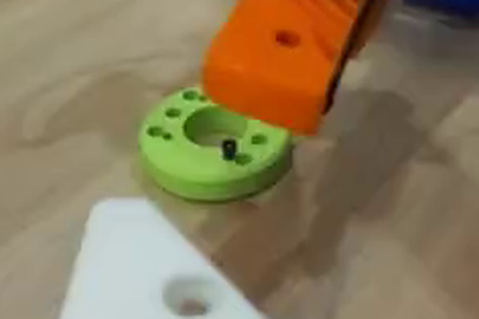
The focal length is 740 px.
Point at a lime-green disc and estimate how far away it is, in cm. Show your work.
Pixel: (218, 155)
Opposite edges: (145, 121), (273, 184)
Apparent size = √((273 − 145)² + (184 − 121)²) = 143 px
True size ≈ 8.4 cm
Distance from the camera = focal length × true size ÷ apparent size = 740 × 8.4 ÷ 143 = 43.5 cm
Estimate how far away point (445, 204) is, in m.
0.410
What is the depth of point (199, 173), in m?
0.399
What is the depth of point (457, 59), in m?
0.524
